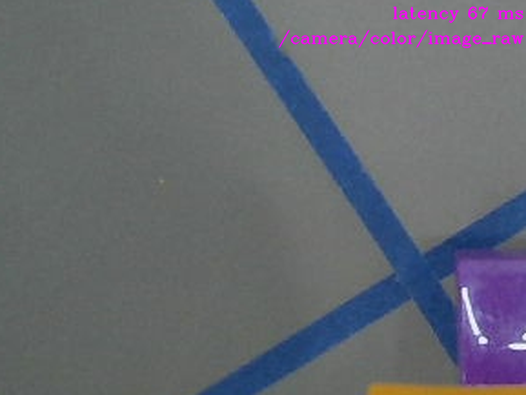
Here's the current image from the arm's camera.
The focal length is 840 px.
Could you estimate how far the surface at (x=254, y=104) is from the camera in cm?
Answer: ~26.5 centimetres
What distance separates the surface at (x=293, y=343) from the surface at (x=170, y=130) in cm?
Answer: ~7.7 centimetres
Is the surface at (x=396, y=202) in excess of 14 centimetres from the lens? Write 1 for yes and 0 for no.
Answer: 1
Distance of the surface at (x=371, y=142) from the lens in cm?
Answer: ~25.8 centimetres
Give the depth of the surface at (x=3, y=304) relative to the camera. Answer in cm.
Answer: ~28.8 centimetres
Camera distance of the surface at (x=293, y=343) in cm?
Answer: ~26.9 centimetres
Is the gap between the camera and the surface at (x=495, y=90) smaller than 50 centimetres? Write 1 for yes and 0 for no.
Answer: 1
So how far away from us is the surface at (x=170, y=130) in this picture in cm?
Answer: ~27.1 centimetres
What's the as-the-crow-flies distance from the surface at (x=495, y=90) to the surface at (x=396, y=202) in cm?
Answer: ~4.6 centimetres
